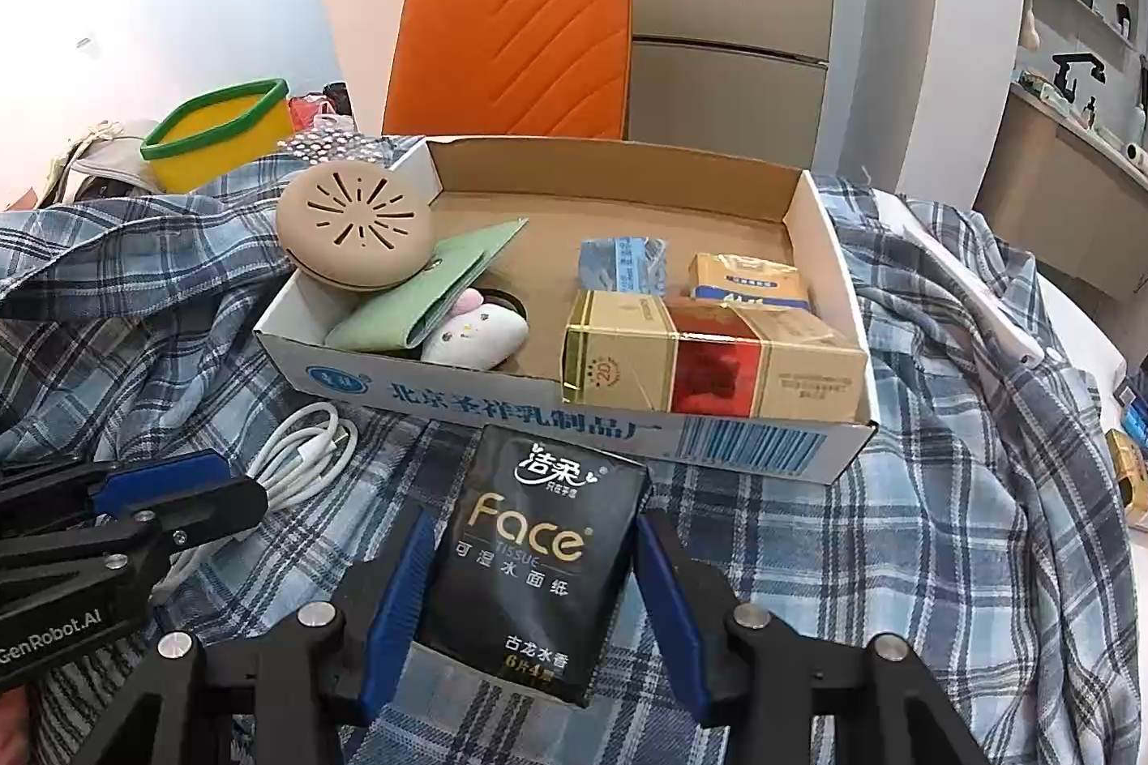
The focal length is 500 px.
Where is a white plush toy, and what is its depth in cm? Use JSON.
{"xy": [475, 337], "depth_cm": 19.4}
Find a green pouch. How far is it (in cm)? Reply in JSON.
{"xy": [421, 305], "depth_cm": 19.3}
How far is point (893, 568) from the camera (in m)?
0.133
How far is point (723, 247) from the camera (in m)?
0.254
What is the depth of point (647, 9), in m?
0.708
